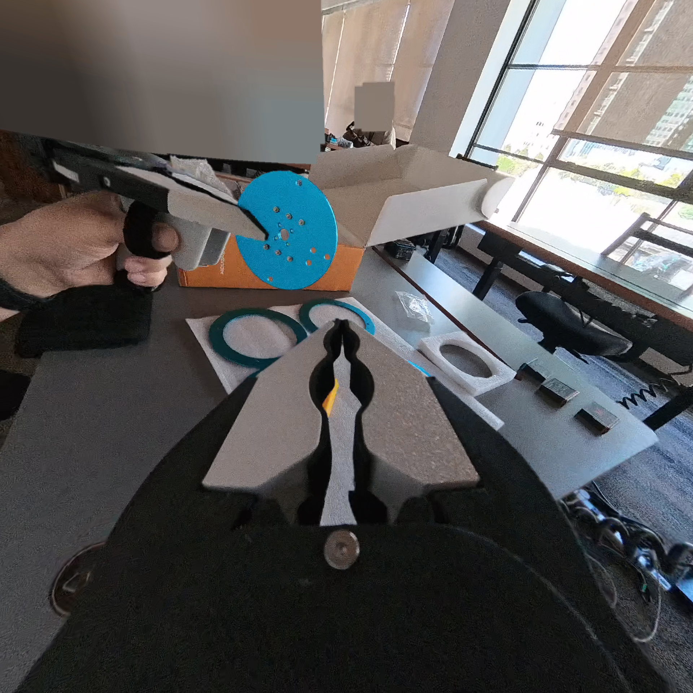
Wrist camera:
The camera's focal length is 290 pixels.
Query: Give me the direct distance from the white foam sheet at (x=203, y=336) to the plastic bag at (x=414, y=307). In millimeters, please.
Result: 363 mm
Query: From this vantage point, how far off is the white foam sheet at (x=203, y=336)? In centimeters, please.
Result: 34.1 cm
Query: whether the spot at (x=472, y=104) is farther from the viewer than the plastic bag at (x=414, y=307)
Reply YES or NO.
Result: YES
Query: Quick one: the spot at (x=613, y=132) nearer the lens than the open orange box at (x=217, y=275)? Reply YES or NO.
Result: NO
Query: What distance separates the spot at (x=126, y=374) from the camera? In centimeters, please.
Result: 27.8 cm
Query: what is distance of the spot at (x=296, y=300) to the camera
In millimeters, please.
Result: 473 mm
